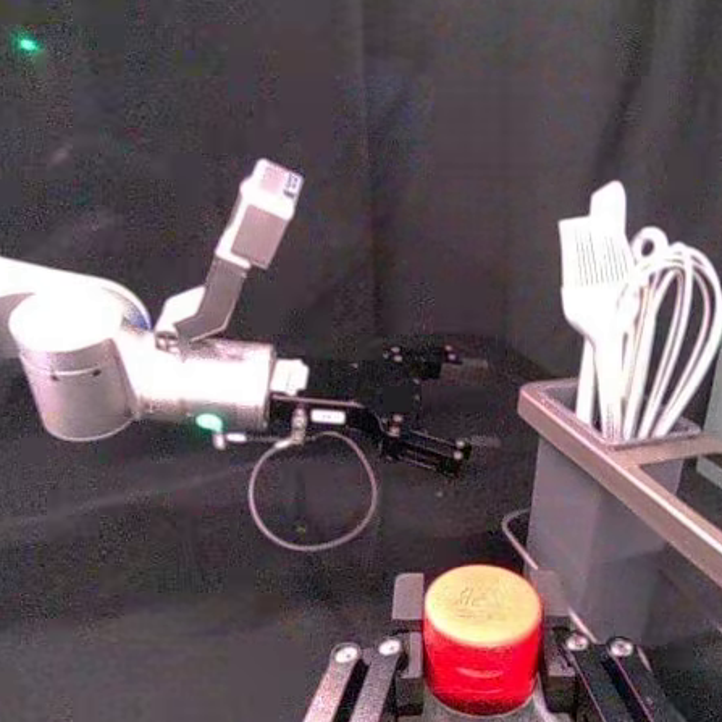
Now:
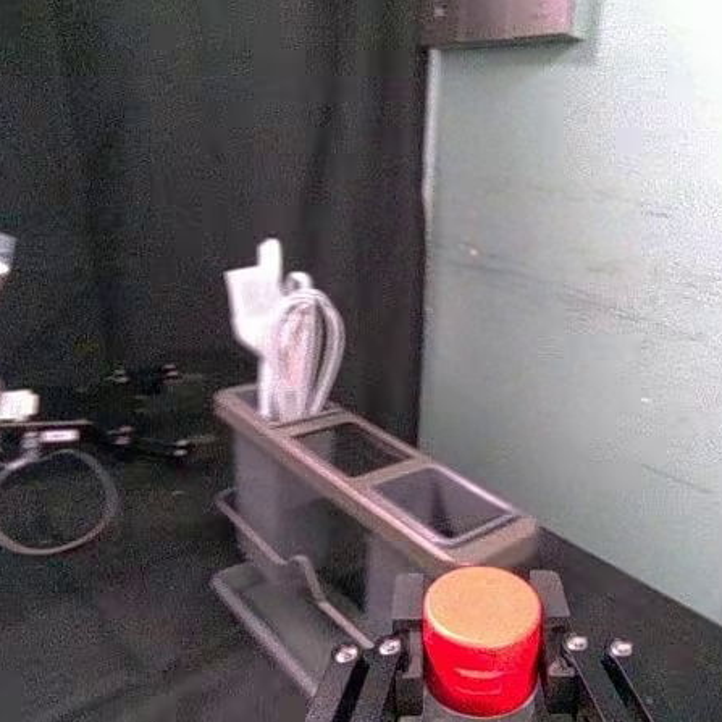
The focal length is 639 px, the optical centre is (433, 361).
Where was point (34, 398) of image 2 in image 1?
[305, 370]
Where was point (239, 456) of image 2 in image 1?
[541, 474]
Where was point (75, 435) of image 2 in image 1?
[343, 418]
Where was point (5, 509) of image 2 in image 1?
[267, 486]
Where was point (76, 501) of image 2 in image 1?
[337, 495]
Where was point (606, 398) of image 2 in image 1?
out of view
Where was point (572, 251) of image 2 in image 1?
out of view
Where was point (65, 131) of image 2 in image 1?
[355, 95]
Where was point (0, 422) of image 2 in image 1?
[272, 393]
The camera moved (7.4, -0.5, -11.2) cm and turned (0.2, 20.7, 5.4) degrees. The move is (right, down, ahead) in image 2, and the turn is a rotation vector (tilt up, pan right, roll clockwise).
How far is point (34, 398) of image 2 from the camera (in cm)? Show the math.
Same point in image 1: (305, 370)
Lens distortion: small
Corrected for the turn = (305, 370) rotated by (-0.2, -20.7, -5.4) degrees = (36, 400)
Shift in x = 36 - 34 = 2 px, too small to triangulate
Estimated depth: about 47.1 cm
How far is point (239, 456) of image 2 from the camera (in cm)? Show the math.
Same point in image 1: (541, 474)
Lens distortion: small
Corrected for the turn = (541, 474) rotated by (-0.2, -20.7, -5.4) degrees = (318, 477)
Shift in x = 318 - 239 = 79 px
Pixels from centre = 318 - 433 = -115 px
Depth = (focal length * move right - pixels from centre * move ahead) / shift = (639 * 7.4 - (-115) * (-11.2)) / 79 = (4728.6 - 1288) / 79 = 3440.6 / 79 = 43.6 cm
